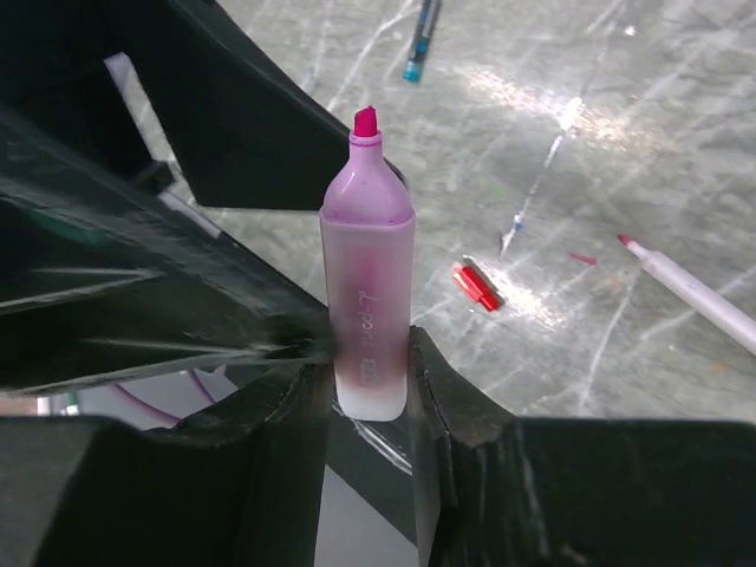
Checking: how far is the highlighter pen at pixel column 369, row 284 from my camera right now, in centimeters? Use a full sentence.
Looking through the camera, the highlighter pen at pixel column 369, row 284 is about 12.0 centimeters away.

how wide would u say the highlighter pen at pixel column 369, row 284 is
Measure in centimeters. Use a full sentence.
Measured across, the highlighter pen at pixel column 369, row 284 comes to 2.3 centimeters.

